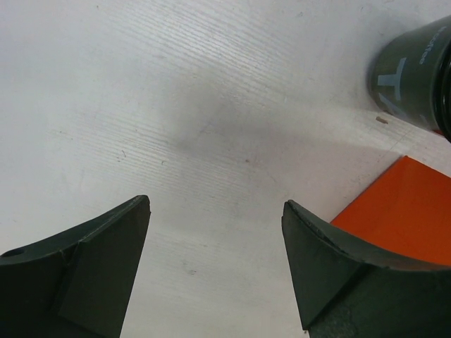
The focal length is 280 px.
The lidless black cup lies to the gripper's right.
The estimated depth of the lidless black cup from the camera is 16.8cm.
